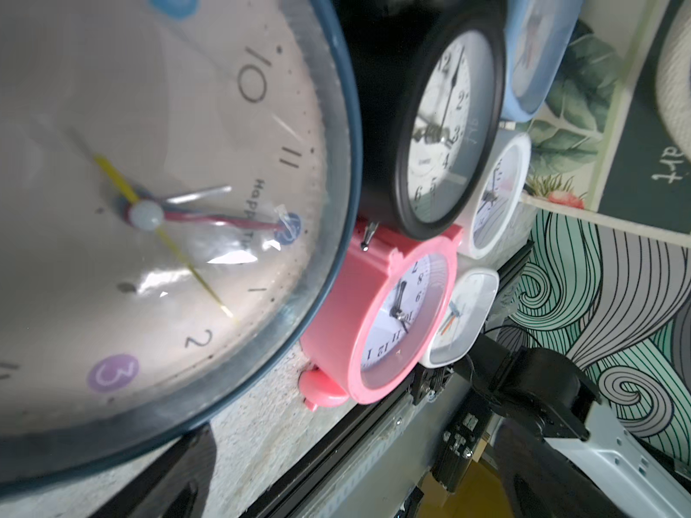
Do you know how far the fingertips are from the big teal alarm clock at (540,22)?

8.8 inches.

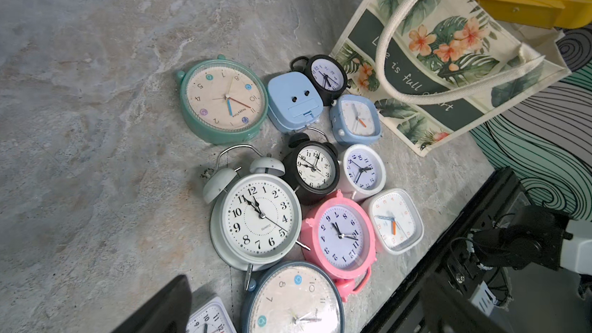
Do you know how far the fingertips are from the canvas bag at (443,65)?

15.2 inches.

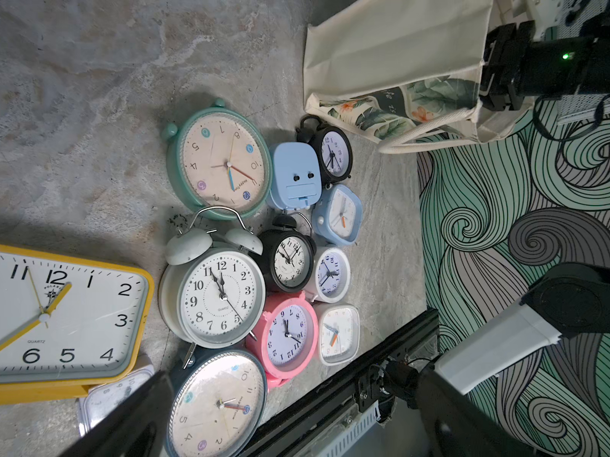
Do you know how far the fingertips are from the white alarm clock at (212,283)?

8.3 inches.

